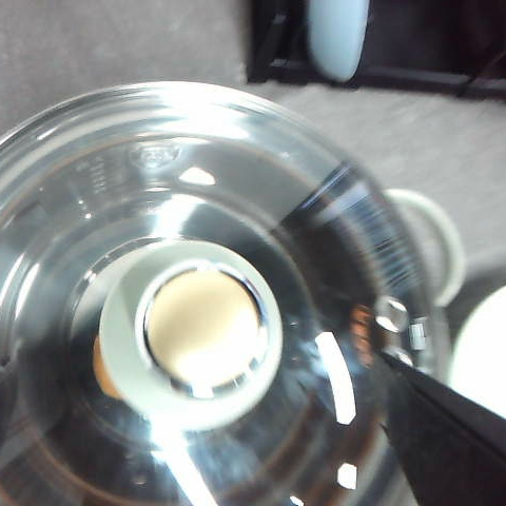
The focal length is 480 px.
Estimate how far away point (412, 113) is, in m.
0.42
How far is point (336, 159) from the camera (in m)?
0.24
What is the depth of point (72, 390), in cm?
29.5
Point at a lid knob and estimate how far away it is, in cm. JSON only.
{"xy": [201, 328], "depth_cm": 16.2}
